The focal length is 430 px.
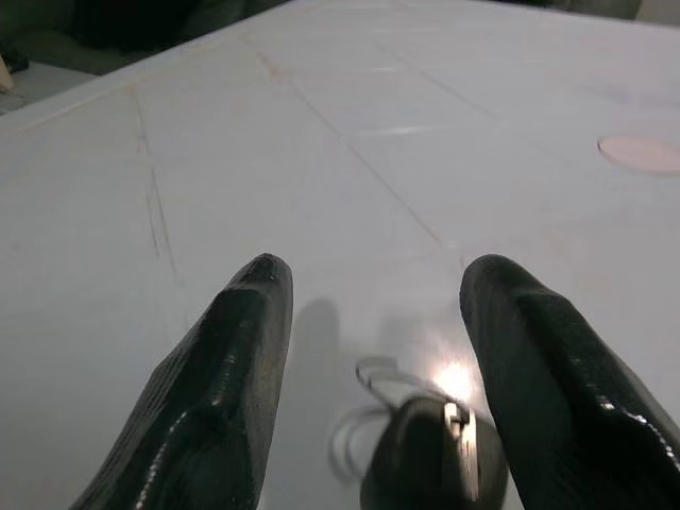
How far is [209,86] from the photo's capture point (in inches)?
12.71

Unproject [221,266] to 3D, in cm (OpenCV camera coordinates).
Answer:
(-4.7, 0.8, 17.4)

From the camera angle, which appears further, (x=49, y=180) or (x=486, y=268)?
(x=49, y=180)

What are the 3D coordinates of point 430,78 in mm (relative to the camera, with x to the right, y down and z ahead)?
(76, -137, 353)

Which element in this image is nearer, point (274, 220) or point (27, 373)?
point (27, 373)

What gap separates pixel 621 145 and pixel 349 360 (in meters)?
0.24

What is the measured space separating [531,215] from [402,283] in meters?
0.08

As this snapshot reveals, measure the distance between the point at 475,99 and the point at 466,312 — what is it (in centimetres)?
25.8

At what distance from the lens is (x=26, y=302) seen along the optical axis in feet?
0.51

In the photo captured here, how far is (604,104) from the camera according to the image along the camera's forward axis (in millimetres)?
321

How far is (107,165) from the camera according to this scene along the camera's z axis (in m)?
0.23

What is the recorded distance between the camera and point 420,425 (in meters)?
0.12

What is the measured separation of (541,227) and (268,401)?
0.549 ft

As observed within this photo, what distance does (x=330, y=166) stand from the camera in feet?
0.78

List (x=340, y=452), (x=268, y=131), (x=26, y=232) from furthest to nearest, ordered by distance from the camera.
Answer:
(x=268, y=131)
(x=26, y=232)
(x=340, y=452)

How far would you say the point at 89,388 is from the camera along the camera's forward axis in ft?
0.43

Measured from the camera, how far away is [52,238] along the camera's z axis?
0.18 meters

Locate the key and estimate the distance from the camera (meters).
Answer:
(430, 468), 0.115 meters
